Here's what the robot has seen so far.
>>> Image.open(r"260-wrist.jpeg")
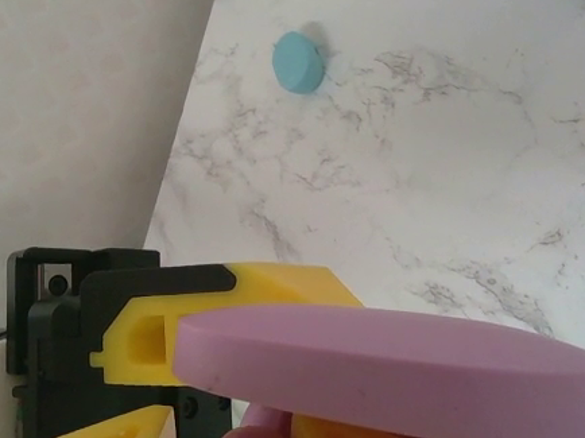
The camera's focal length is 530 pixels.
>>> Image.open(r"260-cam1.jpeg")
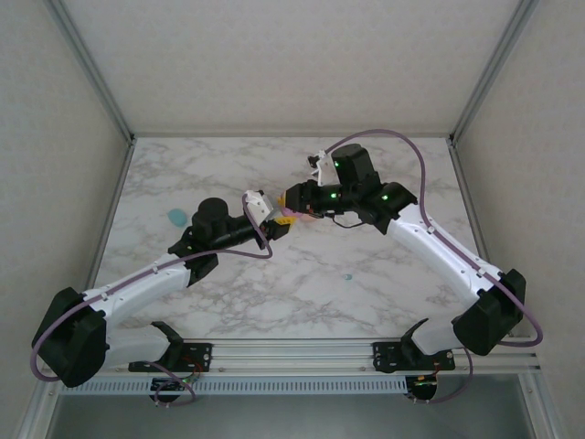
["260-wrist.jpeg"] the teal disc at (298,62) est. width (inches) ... 2
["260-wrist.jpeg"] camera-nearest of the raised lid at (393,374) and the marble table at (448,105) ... raised lid
